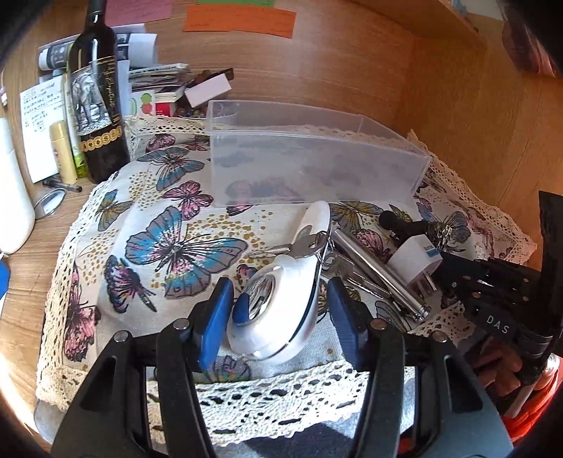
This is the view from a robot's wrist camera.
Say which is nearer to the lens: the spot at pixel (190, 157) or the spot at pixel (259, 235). The spot at pixel (259, 235).
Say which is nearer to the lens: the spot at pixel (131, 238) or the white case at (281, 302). The white case at (281, 302).
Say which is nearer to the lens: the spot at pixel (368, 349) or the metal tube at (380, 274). The spot at pixel (368, 349).
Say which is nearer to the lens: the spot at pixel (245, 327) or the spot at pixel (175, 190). The spot at pixel (245, 327).
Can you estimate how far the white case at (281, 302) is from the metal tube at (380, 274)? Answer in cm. About 9.2 centimeters.
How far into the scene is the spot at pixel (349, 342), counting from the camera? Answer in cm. About 7.1 centimeters.
